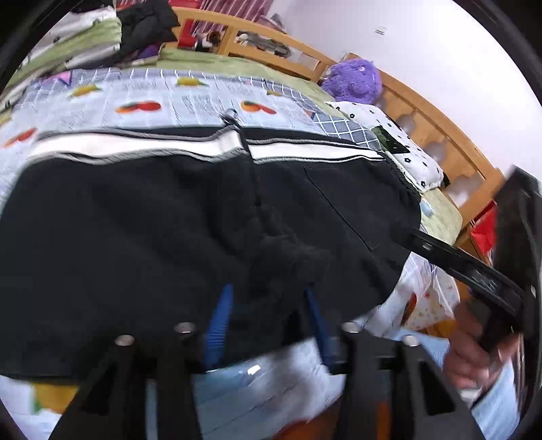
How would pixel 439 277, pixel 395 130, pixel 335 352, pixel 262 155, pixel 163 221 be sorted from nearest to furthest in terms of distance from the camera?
pixel 335 352, pixel 163 221, pixel 262 155, pixel 439 277, pixel 395 130

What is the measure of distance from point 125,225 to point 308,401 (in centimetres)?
19.9

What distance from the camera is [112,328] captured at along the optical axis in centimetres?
9.5

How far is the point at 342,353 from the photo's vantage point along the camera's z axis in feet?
0.213

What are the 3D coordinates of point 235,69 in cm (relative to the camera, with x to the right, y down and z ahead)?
(-12.8, -67.5, 64.4)

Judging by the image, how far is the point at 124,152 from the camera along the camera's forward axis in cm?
16.0

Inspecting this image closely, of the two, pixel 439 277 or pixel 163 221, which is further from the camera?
pixel 439 277

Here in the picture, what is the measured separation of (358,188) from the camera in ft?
1.039

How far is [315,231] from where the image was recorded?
0.219 meters

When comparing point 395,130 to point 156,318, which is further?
point 395,130

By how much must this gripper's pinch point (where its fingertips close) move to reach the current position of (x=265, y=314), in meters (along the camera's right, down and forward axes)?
(-0.001, 0.014, -0.009)

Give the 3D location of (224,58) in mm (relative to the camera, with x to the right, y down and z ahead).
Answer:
(-199, -813, 687)

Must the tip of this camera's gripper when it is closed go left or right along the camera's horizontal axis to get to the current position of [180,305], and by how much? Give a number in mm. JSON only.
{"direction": "left", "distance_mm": 58}

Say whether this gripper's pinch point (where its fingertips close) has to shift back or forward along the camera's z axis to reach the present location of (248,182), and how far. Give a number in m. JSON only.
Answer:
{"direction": "forward", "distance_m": 0.045}

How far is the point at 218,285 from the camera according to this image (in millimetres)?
139

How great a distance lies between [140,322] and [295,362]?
116 mm

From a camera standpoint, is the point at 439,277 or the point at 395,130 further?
the point at 395,130

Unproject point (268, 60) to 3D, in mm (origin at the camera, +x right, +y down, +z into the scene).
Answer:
(6, -998, 879)

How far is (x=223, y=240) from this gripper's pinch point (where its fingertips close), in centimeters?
5.1

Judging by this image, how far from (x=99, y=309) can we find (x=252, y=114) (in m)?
0.405

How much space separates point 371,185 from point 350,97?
101.4 cm

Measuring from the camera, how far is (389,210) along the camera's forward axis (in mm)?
317

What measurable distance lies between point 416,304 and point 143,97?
59.0 centimetres

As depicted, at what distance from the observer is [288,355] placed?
0.139 metres

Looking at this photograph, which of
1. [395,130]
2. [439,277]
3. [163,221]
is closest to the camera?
[163,221]

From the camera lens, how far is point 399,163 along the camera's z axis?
0.669 metres

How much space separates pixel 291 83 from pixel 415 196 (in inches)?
34.75
